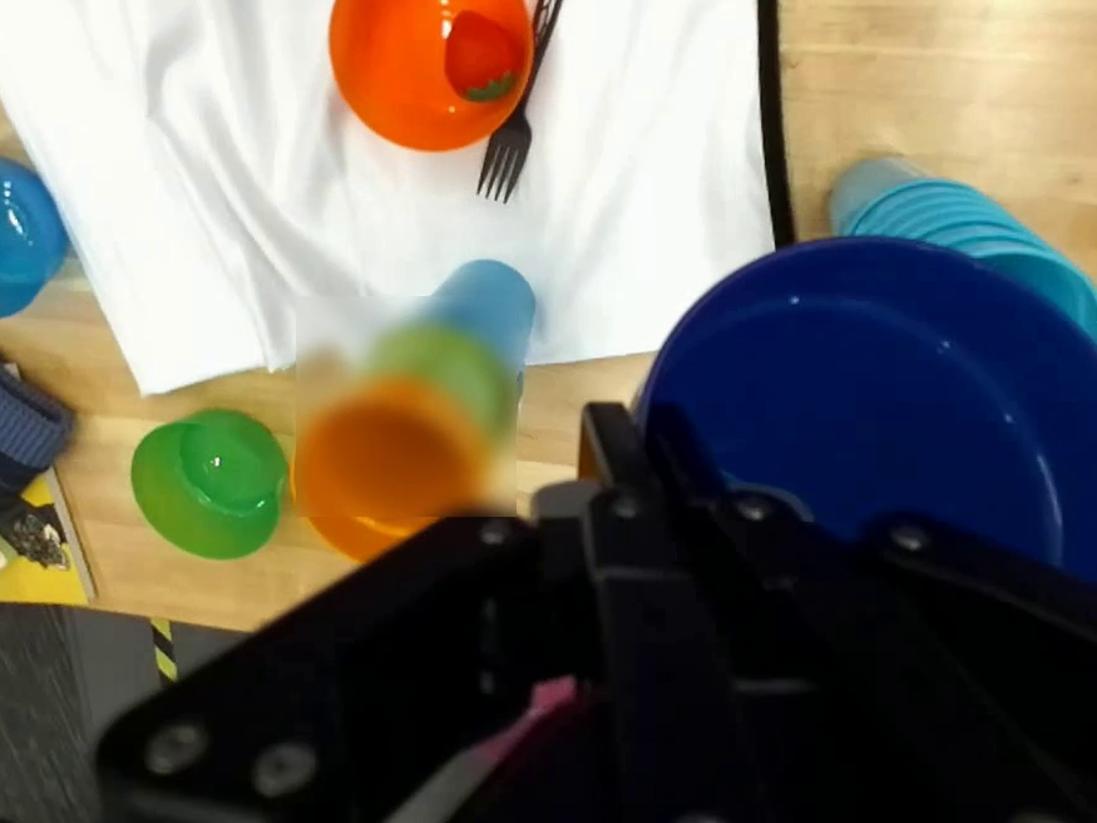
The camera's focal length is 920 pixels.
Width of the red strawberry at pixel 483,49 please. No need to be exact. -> It's about 5 centimetres across.
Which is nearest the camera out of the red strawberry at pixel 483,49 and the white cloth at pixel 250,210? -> The closer one is the red strawberry.
